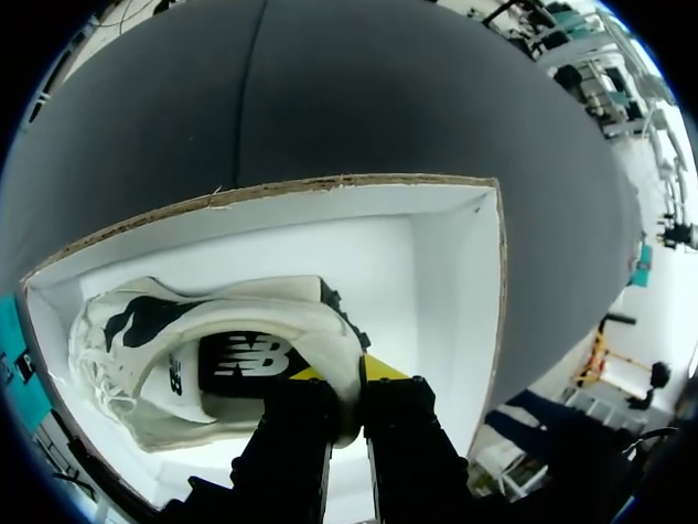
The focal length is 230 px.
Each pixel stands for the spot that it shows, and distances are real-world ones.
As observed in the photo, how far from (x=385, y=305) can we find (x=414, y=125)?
17.2 cm

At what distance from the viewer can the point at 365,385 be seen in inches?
3.35

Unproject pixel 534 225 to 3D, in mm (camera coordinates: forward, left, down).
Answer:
(243, -254, -52)

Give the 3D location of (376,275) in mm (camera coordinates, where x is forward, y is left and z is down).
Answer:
(188, -22, 11)

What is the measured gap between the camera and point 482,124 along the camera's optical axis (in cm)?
21.1

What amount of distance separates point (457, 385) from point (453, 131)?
0.793 feet

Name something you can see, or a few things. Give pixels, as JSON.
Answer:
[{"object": "shoe", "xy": [184, 350]}]

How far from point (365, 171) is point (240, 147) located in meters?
0.108

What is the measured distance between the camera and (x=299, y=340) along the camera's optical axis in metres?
0.091

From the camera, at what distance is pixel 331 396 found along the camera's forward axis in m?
0.081

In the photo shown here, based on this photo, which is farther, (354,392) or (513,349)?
(513,349)

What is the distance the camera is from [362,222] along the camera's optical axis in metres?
0.181

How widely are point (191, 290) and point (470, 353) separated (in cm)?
21.1

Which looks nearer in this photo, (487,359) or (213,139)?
(487,359)

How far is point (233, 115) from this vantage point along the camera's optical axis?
0.155 m

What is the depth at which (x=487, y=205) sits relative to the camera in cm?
10.8

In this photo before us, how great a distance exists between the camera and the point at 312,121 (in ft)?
0.563
